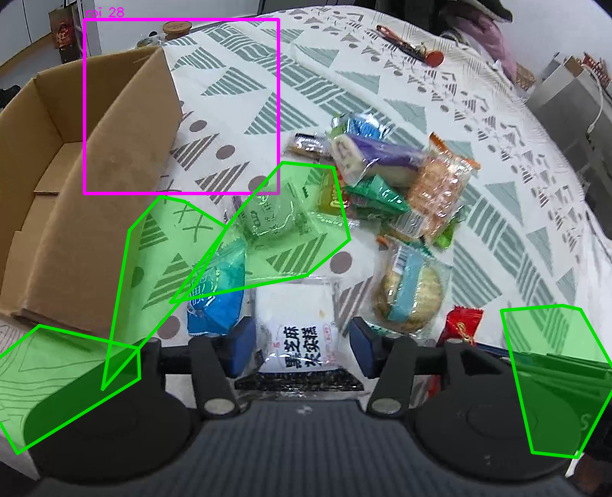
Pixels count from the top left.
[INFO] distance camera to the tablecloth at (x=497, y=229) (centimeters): 26
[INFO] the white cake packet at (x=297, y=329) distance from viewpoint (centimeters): 14
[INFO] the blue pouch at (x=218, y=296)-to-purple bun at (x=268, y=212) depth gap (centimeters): 4
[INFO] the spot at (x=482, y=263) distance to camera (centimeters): 23
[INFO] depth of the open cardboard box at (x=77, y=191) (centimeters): 10
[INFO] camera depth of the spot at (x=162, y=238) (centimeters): 19
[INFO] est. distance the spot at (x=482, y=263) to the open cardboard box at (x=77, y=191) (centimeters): 31
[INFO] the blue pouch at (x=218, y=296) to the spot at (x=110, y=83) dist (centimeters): 20
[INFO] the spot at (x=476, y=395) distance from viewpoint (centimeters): 6
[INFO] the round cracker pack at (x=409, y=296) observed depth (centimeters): 17
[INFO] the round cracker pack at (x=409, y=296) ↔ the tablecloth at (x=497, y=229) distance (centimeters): 17
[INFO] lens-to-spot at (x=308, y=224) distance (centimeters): 21
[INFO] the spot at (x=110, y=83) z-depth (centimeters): 16
